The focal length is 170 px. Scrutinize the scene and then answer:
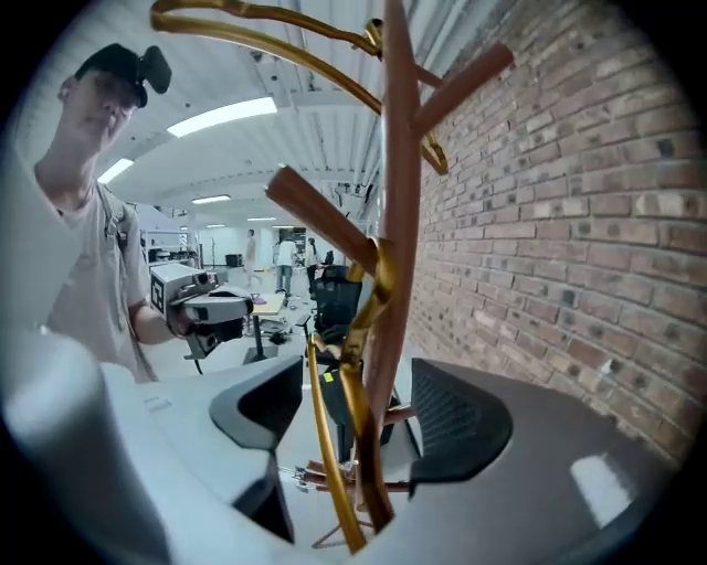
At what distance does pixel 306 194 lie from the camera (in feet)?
0.300

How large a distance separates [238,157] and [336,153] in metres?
1.671

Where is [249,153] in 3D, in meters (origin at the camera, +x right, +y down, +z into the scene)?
(-1.710, -2.021, 2.046)

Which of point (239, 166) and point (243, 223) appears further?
point (243, 223)

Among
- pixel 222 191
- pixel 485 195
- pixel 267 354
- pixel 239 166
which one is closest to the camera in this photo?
pixel 485 195

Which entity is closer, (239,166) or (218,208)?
(239,166)

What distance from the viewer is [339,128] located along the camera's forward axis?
1667mm

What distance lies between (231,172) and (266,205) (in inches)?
60.10

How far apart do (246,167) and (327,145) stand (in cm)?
170.2

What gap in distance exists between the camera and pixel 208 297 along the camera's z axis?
19.9cm

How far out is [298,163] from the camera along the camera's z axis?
261.0cm

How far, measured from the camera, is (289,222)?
4.252 m

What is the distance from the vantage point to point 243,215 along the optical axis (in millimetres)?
4073

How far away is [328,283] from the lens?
67.20 inches

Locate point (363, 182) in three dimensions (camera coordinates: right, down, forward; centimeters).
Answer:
(14.3, -162.9, 258.2)

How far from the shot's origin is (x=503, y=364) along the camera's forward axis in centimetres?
44.2

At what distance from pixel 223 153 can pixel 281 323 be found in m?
2.936

